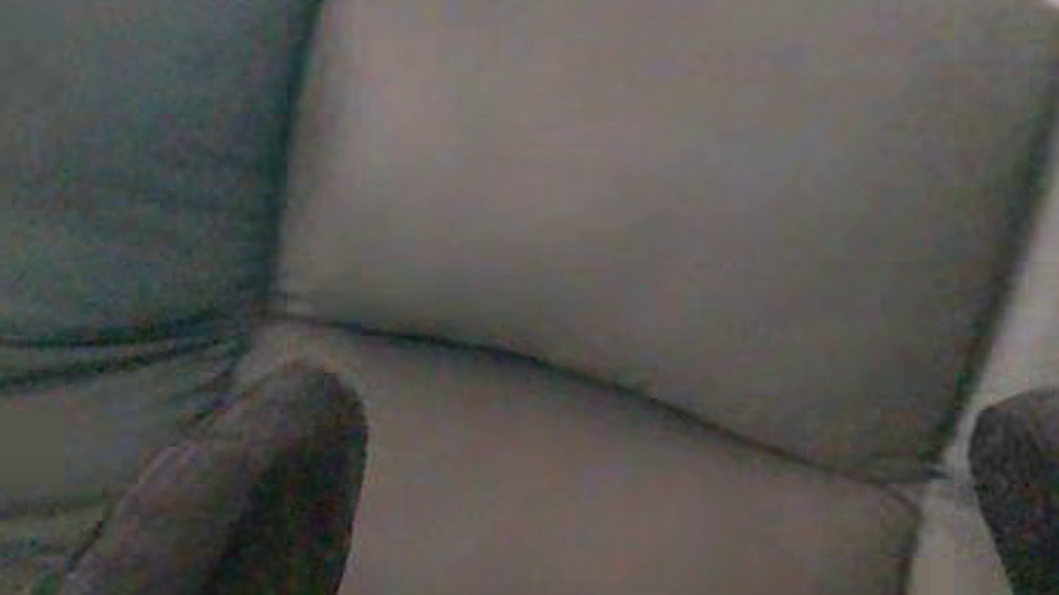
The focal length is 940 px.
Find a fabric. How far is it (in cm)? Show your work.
Location: (700, 165)
Opposite edges: (308, 76), (1011, 245)
Size in pixels = sqrt((1011 - 308)^2 + (245 - 76)^2) = 723 px
Physical size: about 48.9 cm
Distance = focal length * physical size / size in pixels = 940 * 48.9 / 723 = 63.6 cm
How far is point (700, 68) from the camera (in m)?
0.582
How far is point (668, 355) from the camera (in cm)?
62.9
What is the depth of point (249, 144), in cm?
68.4
